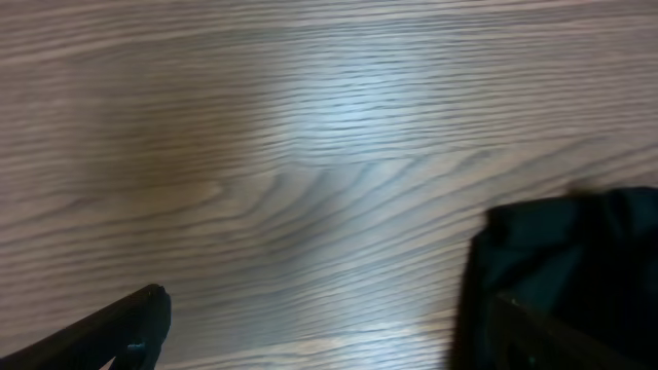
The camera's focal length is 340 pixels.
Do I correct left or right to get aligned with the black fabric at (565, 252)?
Right.
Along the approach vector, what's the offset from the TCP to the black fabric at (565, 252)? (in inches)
5 in.
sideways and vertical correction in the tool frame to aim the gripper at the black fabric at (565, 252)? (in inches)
Right 7 in, down 3 in.
